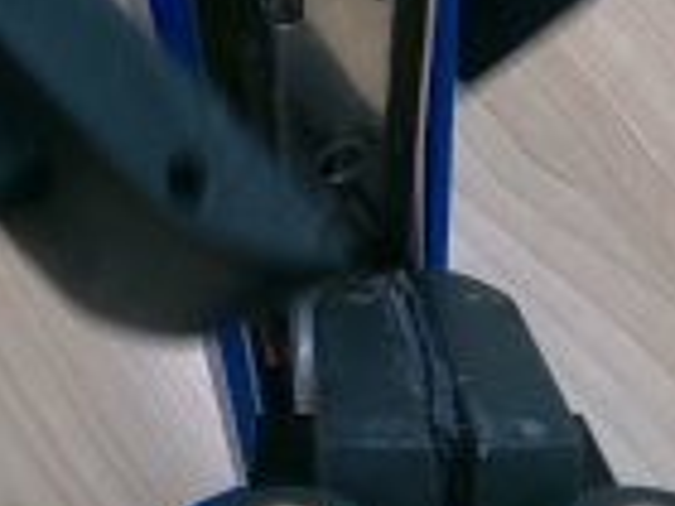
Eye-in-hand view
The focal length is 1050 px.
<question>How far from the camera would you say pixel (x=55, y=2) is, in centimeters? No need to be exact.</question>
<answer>7 cm.</answer>
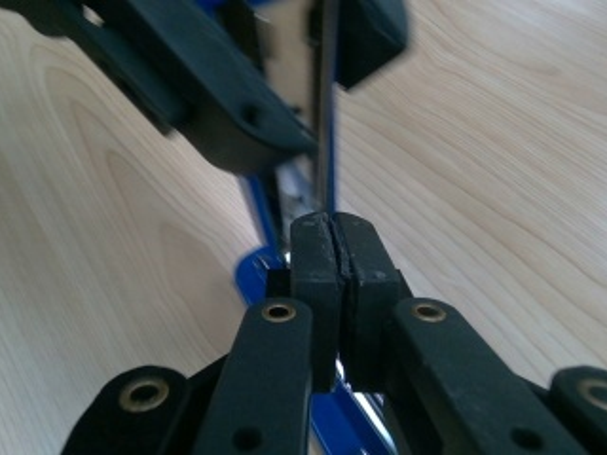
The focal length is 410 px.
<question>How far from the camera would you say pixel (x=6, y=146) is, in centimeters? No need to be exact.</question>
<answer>22 cm.</answer>
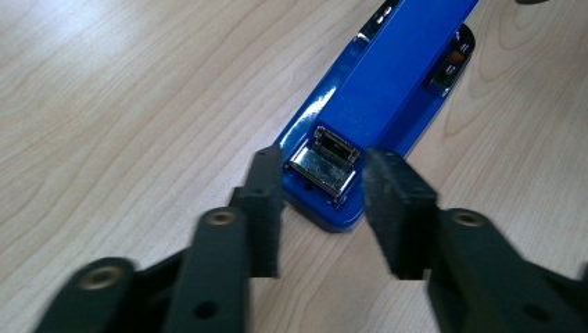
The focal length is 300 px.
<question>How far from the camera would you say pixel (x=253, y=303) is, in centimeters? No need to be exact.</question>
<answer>12 cm.</answer>
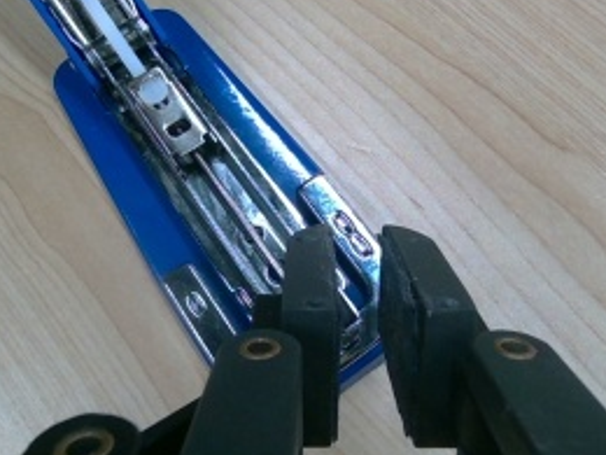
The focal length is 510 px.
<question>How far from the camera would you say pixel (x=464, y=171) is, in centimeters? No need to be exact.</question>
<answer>16 cm.</answer>
